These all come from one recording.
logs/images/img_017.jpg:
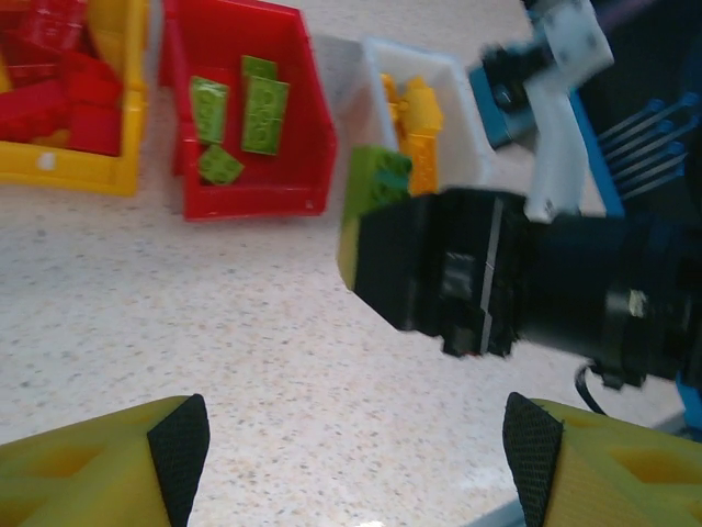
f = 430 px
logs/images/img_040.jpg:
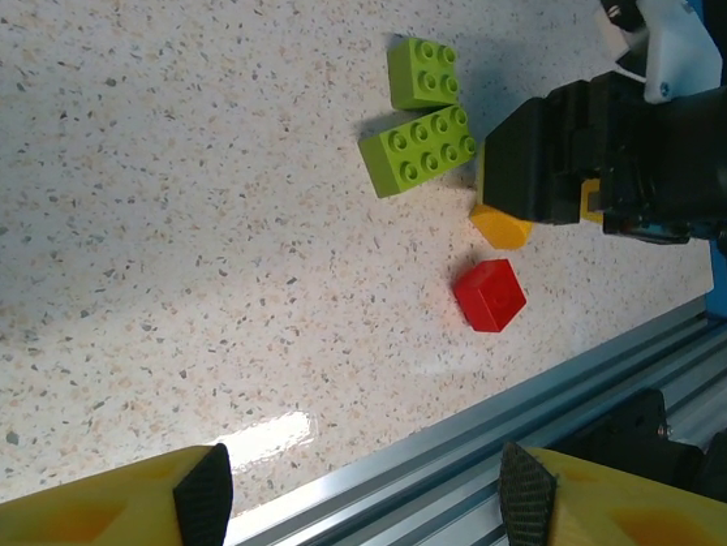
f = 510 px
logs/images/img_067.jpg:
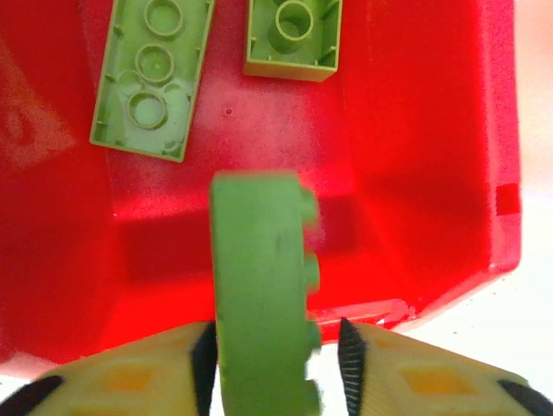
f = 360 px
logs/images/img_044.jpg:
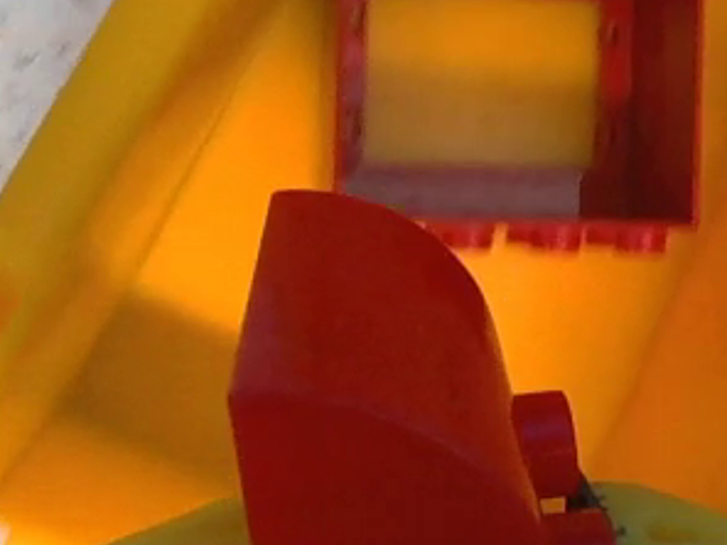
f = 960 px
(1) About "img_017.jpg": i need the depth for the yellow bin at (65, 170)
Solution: 29.0 centimeters
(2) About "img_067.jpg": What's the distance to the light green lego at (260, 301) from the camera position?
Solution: 7.1 centimeters
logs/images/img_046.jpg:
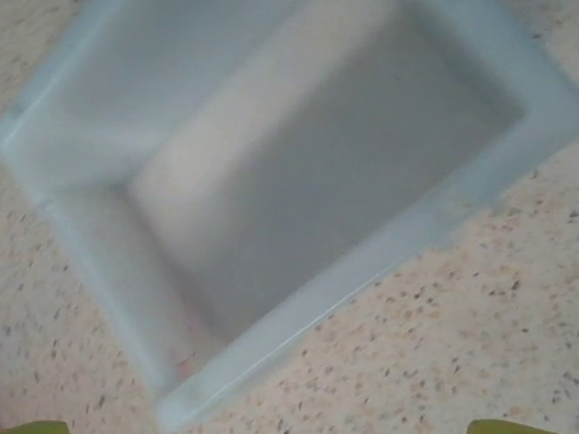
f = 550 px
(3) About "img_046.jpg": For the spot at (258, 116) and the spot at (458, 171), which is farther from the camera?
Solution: the spot at (258, 116)
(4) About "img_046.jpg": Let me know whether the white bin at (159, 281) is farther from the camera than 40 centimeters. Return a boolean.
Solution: false
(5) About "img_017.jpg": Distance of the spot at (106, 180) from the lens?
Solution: 30.3 centimeters
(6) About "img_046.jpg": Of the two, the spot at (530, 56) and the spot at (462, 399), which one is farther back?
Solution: the spot at (462, 399)
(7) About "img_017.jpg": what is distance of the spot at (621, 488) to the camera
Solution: 5.6 centimeters
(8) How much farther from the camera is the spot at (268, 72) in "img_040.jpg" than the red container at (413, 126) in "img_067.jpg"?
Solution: 13.3 centimeters
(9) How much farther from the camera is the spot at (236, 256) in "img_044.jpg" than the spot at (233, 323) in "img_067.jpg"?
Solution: 11.5 centimeters
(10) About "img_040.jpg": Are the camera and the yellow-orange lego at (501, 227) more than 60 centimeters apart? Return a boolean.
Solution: false
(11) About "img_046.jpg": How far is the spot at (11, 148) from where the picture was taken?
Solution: 18.5 centimeters
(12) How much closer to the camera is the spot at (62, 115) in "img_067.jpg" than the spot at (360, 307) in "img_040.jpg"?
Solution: 16.2 centimeters
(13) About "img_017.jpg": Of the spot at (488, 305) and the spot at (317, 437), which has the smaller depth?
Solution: the spot at (488, 305)
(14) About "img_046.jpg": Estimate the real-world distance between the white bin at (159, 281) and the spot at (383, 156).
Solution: 11.2 centimeters
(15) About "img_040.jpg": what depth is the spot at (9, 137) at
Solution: 17.9 centimeters
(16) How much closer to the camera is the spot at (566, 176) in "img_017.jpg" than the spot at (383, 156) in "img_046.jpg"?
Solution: 4.9 centimeters
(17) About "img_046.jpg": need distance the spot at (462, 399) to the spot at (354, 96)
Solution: 12.2 centimeters
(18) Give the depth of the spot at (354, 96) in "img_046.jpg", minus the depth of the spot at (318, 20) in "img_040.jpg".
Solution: -4.2 centimeters
